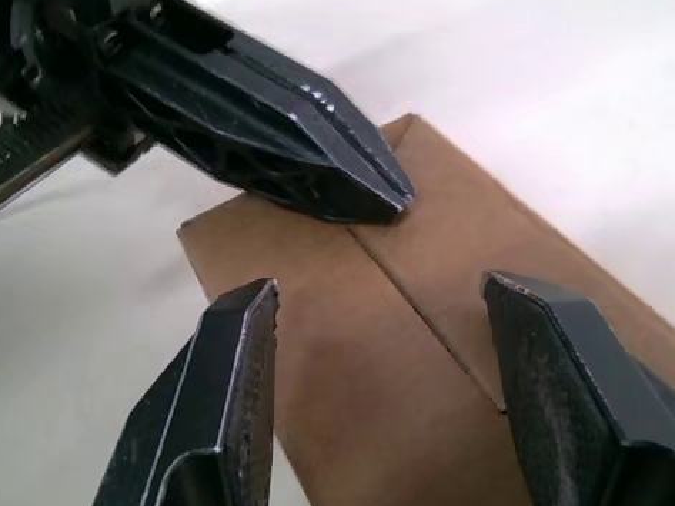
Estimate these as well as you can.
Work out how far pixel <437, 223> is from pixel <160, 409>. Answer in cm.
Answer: They're about 7.8 cm apart.
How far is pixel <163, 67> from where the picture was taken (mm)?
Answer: About 119 mm.
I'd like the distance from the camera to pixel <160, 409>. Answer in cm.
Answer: About 6.3 cm from the camera.
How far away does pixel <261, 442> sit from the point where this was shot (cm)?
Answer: 7.2 cm or so.
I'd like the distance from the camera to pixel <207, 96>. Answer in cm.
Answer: That's 11.7 cm.
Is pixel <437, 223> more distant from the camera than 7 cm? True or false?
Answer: True.
